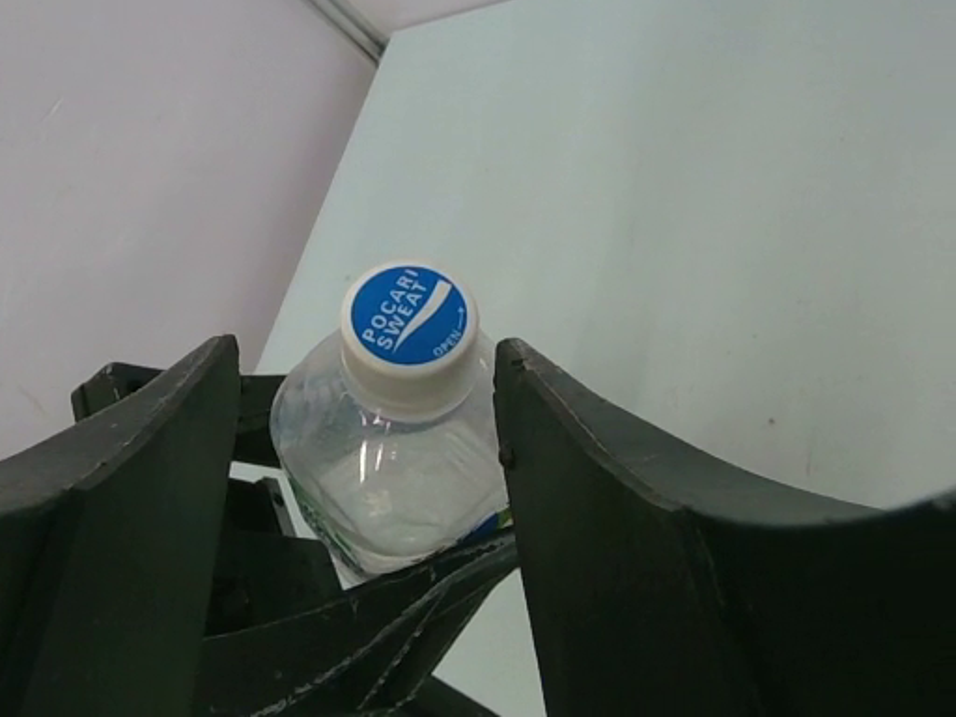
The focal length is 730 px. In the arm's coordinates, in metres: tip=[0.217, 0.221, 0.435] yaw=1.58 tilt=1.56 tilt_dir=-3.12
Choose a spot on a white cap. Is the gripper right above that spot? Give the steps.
White cap: pixel (409, 320)
Spot straight below the gripper: (388, 370)
Offset right in the picture ≈ 0.005 m
Offset up in the picture ≈ 0.011 m
Picture right, in the arm's axes = (cos(yaw), sin(yaw)) = (cos(1.58), sin(1.58)) = (-0.009, 1.000)
Picture up, in the arm's axes = (-sin(yaw), cos(yaw)) = (-1.000, -0.009)
Move = offset right × picture right + offset up × picture up = 0.005 × (-0.009, 1.000) + 0.011 × (-1.000, -0.009) = (-0.011, 0.005) m
New position = tip + move = (0.217, 0.221) + (-0.011, 0.005) = (0.206, 0.226) m
Length of the move = √((-0.011)² + 0.005²) = 0.012 m
Lined up (within 0.02 m)? 0.012 < 0.02, so yes
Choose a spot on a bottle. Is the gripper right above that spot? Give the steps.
Bottle: pixel (385, 437)
Spot straight below the gripper: (388, 370)
Offset right in the picture ≈ -0.018 m
Offset up in the picture ≈ -0.003 m
Picture right, in the arm's axes = (cos(yaw), sin(yaw)) = (cos(1.58), sin(1.58)) = (-0.009, 1.000)
Picture up, in the arm's axes = (-sin(yaw), cos(yaw)) = (-1.000, -0.009)
Move = offset right × picture right + offset up × picture up = -0.018 × (-0.009, 1.000) + (-0.003) × (-1.000, -0.009) = (0.003, -0.018) m
New position = tip + move = (0.217, 0.221) + (0.003, -0.018) = (0.220, 0.203) m
Length of the move = √(0.003² + (-0.018)²) = 0.018 m
Lined up (within 0.02 m)? 0.018 < 0.02, so yes
